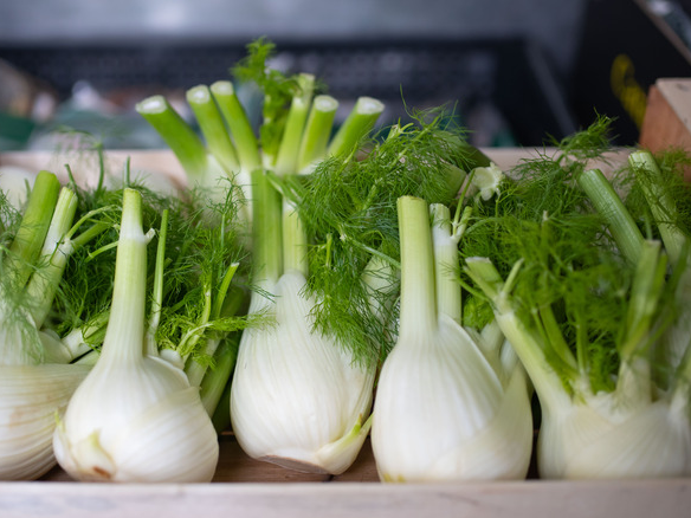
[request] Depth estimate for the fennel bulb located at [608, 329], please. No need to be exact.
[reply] 54 cm.
